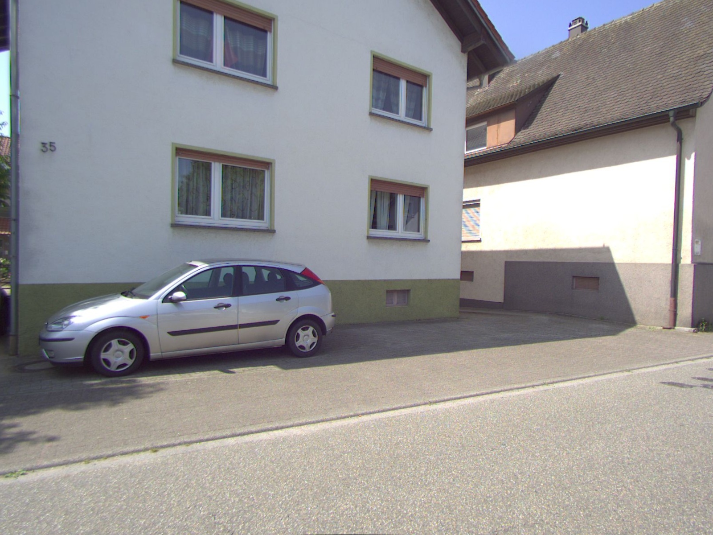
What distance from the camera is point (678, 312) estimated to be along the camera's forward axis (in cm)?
1121

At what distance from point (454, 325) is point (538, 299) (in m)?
5.61

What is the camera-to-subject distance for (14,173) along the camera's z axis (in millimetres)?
6406

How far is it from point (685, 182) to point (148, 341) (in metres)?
12.6

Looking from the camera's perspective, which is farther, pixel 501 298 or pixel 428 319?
pixel 501 298

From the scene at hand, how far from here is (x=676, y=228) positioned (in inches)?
444

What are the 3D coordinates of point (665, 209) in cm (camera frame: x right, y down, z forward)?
(801, -145, 1150)

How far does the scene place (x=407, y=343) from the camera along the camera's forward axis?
25.7 feet

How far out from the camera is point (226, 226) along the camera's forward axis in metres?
8.24

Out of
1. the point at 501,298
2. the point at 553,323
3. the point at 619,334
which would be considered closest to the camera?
the point at 619,334

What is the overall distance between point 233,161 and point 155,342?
13.1 feet

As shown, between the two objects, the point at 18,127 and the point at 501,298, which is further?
the point at 501,298

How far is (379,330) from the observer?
9157mm

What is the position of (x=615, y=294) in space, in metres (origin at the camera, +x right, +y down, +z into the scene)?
(7.29, 0.72, 12.43)

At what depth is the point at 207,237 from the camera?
26.6 ft

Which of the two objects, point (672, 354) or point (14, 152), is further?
point (672, 354)

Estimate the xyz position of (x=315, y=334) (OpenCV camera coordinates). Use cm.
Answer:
(-65, 103, 699)

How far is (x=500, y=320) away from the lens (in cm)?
1115

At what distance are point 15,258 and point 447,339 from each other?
719 centimetres

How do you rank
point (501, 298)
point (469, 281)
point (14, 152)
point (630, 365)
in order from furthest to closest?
point (469, 281)
point (501, 298)
point (630, 365)
point (14, 152)

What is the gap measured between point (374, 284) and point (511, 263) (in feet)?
22.4

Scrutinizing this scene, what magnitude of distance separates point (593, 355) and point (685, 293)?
214 inches

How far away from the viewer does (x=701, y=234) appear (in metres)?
11.6
